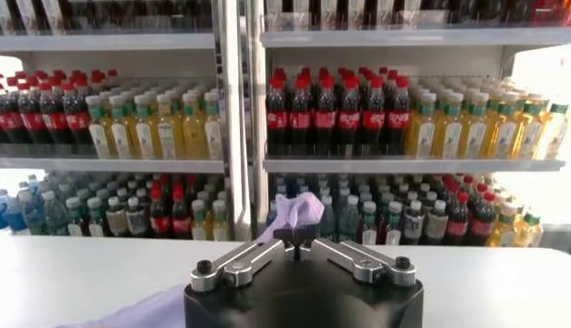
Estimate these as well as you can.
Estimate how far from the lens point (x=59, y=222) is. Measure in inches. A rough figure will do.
41 in
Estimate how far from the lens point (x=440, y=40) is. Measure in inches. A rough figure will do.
31 in
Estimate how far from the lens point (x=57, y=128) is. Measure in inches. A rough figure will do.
36 in
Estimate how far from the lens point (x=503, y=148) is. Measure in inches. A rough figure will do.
34 in
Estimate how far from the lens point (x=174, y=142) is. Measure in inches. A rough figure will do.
36 in
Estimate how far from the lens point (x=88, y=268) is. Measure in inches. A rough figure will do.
14 in
